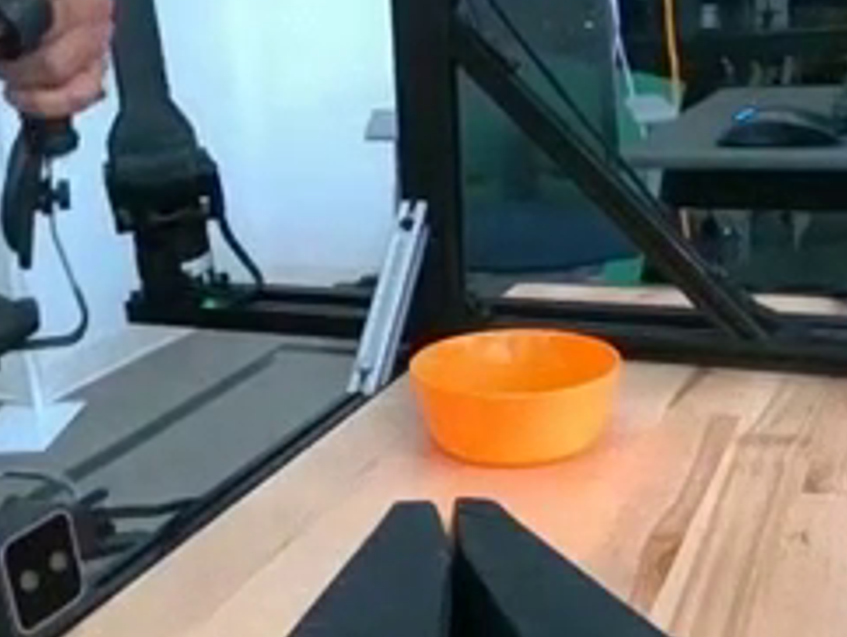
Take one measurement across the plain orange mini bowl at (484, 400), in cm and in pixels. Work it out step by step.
Actual size ≈ 10.8 cm
Edge pixels: (418, 397), (614, 397)
Apparent size = 614 - 418 = 196 px
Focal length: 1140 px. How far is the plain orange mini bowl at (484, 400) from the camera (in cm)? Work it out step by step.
Distance from the camera = focal length * actual size / apparent size = 1140 * 10.8 / 196 = 62.8 cm
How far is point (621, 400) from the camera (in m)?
0.701
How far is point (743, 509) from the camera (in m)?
0.551
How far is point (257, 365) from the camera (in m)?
3.435
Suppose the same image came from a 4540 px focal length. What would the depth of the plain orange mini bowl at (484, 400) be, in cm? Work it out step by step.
Distance from the camera = focal length * actual size / apparent size = 4540 * 10.8 / 196 = 250.2 cm
